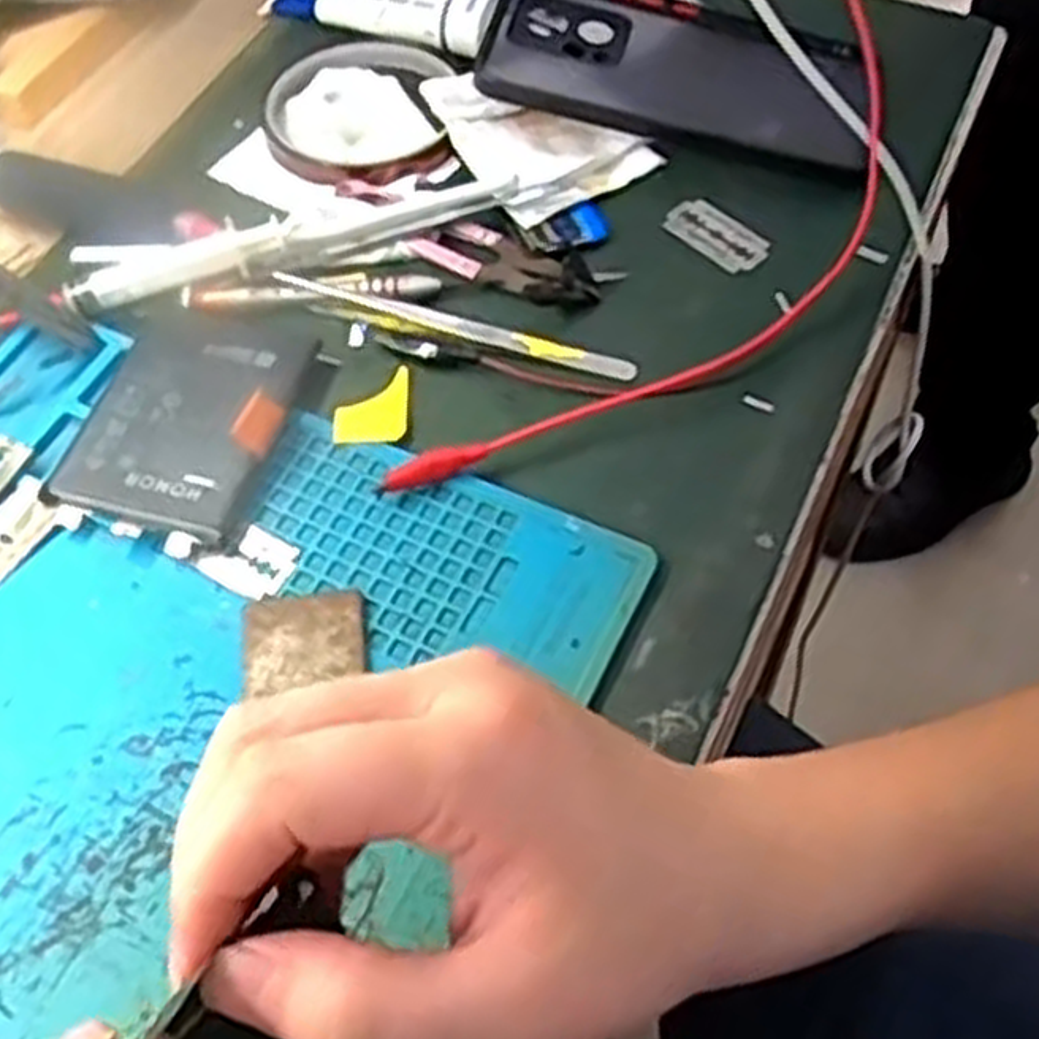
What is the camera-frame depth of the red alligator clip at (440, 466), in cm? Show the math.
Opposite edges: (380, 483), (490, 452)
Physical span across the line of sight: about 3.8 cm
Apparent span = sqrt((490 - 380)^2 + (483 - 452)^2) = 114 px
Focal length: about 1230 px
Distance = focal length * physical span / apparent span = 1230 * 3.8 / 114 = 41.0 cm
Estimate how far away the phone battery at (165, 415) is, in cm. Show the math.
Opposite edges: (229, 319), (140, 526)
Physical span across the line of sight: about 7.7 cm
Apparent span = sqrt((229 - 140)^2 + (526 - 319)^2) = 225 px
Distance = focal length * physical span / apparent span = 1230 * 7.7 / 225 = 42.1 cm
